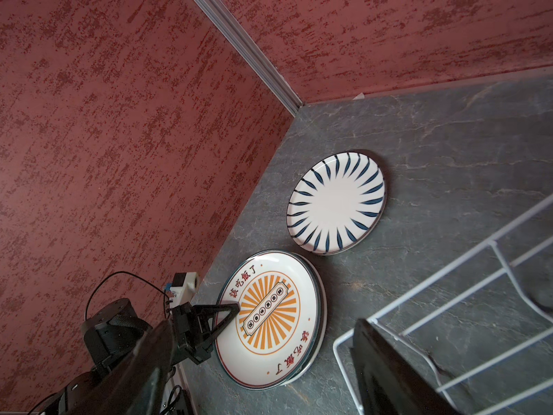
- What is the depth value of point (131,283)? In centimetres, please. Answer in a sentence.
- Point (131,283) sits about 59.0 centimetres away.
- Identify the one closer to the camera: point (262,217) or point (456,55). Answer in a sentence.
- It's point (456,55).
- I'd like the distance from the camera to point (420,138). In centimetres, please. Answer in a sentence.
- That's 40.7 centimetres.
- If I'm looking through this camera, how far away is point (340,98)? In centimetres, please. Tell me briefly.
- Around 63.1 centimetres.
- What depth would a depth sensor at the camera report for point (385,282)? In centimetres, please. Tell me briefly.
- Approximately 34.5 centimetres.
